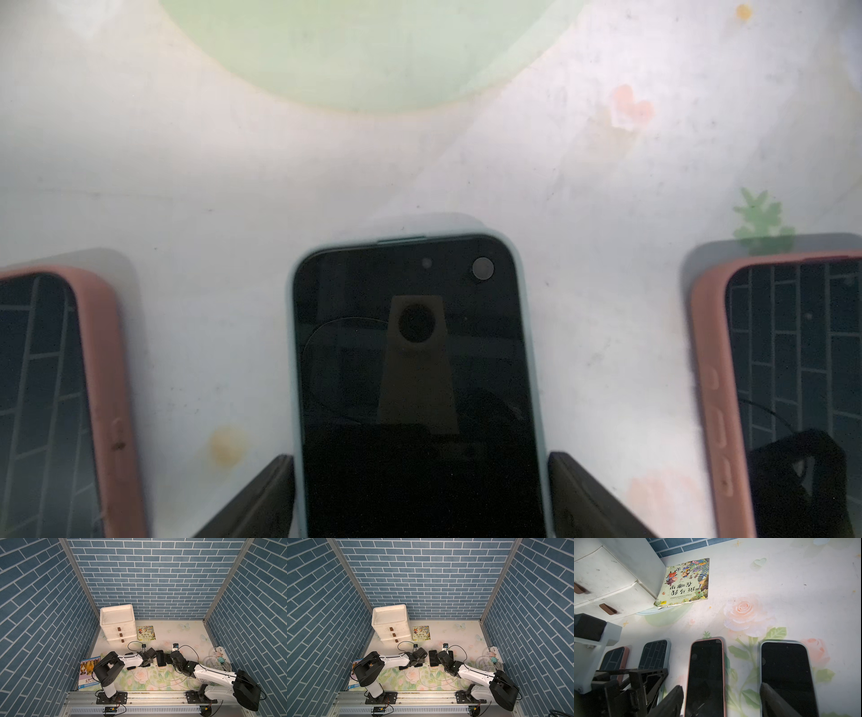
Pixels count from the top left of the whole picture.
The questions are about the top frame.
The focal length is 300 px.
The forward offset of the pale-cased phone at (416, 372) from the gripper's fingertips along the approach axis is 0.010 meters.
